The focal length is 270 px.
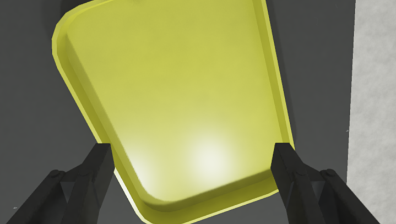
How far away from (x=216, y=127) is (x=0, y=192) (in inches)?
9.44

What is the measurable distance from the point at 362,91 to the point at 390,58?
160 mm

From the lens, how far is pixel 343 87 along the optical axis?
29.7 centimetres

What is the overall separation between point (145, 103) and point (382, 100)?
4.026 feet

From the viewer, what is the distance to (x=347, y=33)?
10.86 inches

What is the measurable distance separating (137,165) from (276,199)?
0.18 meters

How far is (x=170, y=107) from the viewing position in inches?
10.79

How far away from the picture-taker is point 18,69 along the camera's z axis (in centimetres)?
24.3

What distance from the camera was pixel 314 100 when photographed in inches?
11.75

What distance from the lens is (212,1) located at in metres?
0.24

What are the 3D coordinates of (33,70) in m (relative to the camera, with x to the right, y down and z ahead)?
(-0.150, -0.037, 0.246)

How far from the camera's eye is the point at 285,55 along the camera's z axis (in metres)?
0.28

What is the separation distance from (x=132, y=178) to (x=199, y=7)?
0.19 meters

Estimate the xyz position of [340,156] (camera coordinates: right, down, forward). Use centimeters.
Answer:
(17.2, 5.4, 33.2)

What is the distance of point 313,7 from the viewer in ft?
0.86

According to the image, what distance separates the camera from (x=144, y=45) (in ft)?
0.82

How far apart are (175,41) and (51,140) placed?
0.522ft

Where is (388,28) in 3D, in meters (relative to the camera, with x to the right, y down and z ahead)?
(0.724, -0.316, 1.055)
